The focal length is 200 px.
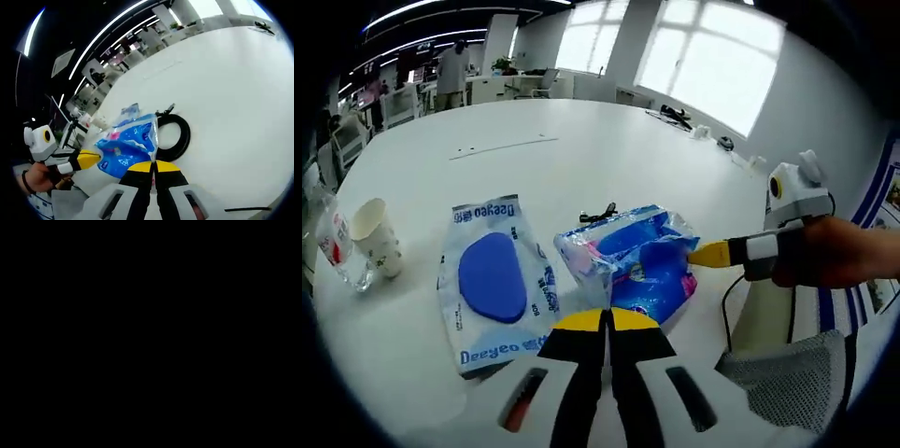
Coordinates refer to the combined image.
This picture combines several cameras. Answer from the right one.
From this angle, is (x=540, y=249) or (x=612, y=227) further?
(x=540, y=249)

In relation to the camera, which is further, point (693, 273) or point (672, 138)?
point (672, 138)

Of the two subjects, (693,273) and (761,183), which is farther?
(761,183)

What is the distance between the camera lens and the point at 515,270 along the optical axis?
7.61 inches

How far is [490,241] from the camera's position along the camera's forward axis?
20.8 centimetres

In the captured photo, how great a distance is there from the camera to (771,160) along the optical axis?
4.929 ft

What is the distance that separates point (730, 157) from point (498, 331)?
144.0cm

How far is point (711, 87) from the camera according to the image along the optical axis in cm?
171.1

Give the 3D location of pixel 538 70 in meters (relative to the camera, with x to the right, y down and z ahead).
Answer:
(-1.194, -2.659, 2.543)

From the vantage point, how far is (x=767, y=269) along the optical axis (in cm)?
14.6

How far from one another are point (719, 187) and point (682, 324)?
0.522m

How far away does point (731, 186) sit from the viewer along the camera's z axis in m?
0.635

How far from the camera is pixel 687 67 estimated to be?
178.2 cm

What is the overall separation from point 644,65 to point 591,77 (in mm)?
1400

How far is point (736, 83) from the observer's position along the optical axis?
4.790 feet

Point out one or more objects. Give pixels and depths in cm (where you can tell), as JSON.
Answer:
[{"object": "clear water bottle", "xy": [334, 248]}, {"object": "paper cup", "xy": [377, 238]}, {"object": "crinkled blue plastic pack", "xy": [634, 261], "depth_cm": 15.3}, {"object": "large table", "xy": [611, 140], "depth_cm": 58.3}]

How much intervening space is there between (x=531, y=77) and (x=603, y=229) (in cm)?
354.1

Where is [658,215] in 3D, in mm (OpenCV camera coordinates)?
(53, -7, 202)
